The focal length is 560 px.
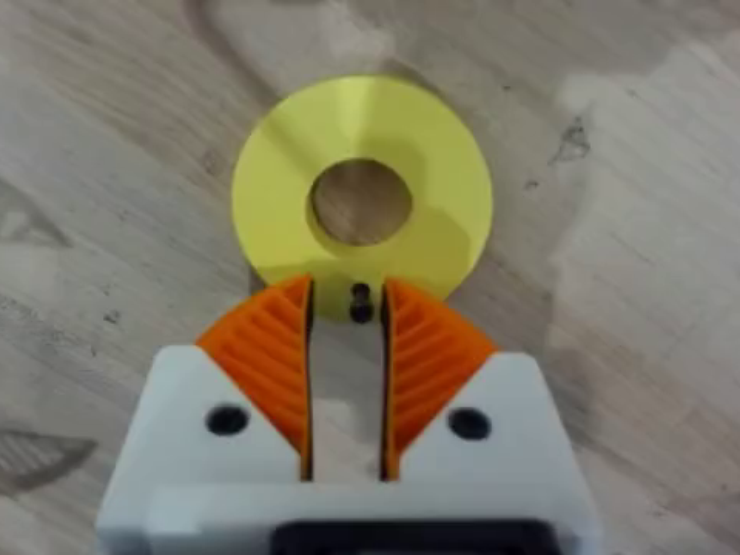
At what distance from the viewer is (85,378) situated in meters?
0.246

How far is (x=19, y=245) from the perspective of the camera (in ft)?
0.721

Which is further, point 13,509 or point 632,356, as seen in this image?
point 13,509

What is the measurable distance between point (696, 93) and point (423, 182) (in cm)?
9.4

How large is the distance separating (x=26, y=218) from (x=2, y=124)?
3.7 centimetres

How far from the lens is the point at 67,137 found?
0.202 metres

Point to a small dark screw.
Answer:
(361, 302)

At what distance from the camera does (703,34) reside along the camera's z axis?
0.606 ft

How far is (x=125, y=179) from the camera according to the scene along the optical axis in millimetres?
208

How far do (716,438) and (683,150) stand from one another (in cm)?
12.7

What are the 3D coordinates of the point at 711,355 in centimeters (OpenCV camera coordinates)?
(13.4, 3.1, 23.2)

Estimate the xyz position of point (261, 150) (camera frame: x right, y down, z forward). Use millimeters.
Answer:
(-37, -43, 187)

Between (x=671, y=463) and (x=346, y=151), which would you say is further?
(x=671, y=463)

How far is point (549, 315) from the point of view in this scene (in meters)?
0.226

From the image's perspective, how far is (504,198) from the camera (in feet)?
0.681

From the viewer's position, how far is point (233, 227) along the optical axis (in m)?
0.214

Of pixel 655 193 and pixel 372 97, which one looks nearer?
pixel 372 97

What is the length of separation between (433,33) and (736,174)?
11.6cm
